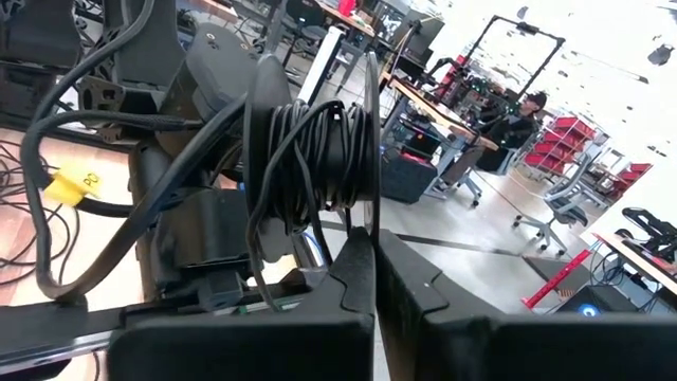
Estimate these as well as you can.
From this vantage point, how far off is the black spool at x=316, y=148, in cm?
about 11.8 centimetres

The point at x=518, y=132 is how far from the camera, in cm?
about 333.3 centimetres

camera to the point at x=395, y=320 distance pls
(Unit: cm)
about 7.5 centimetres

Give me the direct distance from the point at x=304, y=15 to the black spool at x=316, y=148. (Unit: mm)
about 3878 millimetres

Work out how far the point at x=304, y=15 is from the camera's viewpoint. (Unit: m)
about 3.544 metres

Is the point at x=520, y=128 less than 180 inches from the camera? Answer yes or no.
yes

